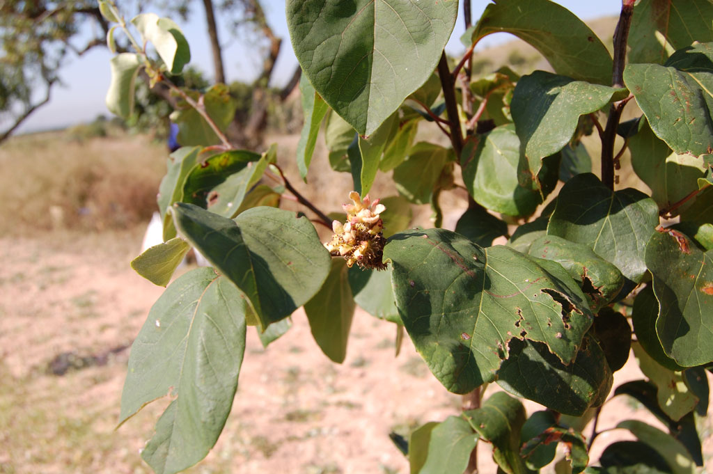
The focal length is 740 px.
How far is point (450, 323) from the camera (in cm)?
30.8
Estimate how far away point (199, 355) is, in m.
0.310
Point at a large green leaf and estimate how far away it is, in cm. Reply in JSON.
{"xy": [480, 304], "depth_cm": 31.5}
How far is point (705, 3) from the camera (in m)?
0.398
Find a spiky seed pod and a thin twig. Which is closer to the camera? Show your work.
Spiky seed pod: pixel (360, 234), depth ~ 32.8 cm
Thin twig: pixel (450, 104), depth ~ 43.7 cm
Comparison: 32.8 < 43.7
Closer to the camera: spiky seed pod
